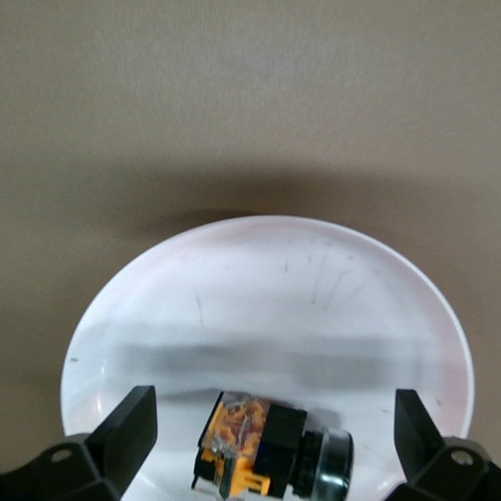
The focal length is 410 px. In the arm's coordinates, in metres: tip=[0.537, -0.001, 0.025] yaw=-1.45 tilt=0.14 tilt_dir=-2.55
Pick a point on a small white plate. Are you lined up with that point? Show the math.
Small white plate: at (297, 311)
Where the gripper would land: (278, 358)
Offset right in the picture ≈ 0.009 m
Offset up in the picture ≈ 0.024 m
Picture right, in the arm's axes = (cos(yaw), sin(yaw)) = (cos(-1.45), sin(-1.45)) = (0.121, -0.993)
Picture up, in the arm's axes = (-sin(yaw), cos(yaw)) = (0.993, 0.121)
Move = offset right × picture right + offset up × picture up = 0.009 × (0.121, -0.993) + 0.024 × (0.993, 0.121) = (0.025, -0.006) m
Target = tip + move = (0.537, -0.001) + (0.025, -0.006) = (0.562, -0.007) m
Length of the move = √(0.025² + (-0.006)²) = 0.026 m
Lined up (within 0.02 m)? 0.026 ≥ 0.02, so no
